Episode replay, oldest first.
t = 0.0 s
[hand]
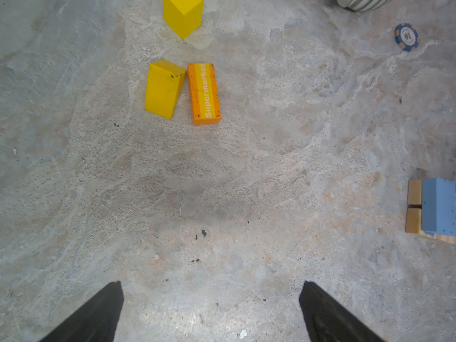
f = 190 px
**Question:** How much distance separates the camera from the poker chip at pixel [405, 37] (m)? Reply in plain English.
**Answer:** Relative to the camera, the poker chip at pixel [405, 37] sits at a depth of 0.313 m.

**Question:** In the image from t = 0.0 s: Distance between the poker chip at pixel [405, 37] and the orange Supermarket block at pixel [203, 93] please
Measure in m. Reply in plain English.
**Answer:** A string stretched from the poker chip at pixel [405, 37] to the orange Supermarket block at pixel [203, 93] would measure 0.322 m.

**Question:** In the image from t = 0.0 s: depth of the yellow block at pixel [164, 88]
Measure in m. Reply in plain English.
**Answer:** The range from the camera to the yellow block at pixel [164, 88] is 0.186 m.

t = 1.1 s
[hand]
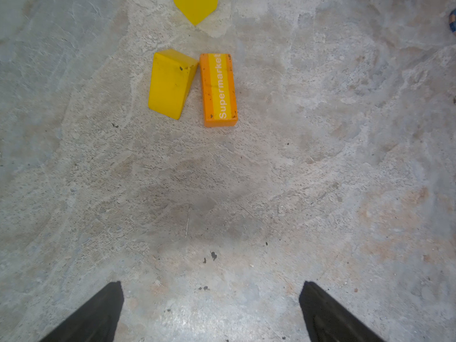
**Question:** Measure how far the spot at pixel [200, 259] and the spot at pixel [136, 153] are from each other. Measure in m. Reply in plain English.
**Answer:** As the crow flies, the spot at pixel [200, 259] to the spot at pixel [136, 153] is 0.102 m.

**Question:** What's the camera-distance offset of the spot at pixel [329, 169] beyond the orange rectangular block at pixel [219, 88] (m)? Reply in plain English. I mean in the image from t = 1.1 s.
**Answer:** The offset in depth of the spot at pixel [329, 169] relative to the orange rectangular block at pixel [219, 88] is 0.030 m.

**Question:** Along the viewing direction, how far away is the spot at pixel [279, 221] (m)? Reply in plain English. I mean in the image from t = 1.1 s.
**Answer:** The distance from the camera to the spot at pixel [279, 221] is 0.181 m.

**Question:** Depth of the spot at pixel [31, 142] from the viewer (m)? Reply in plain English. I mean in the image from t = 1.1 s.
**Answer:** The z-distance from the camera to the spot at pixel [31, 142] is 0.144 m.

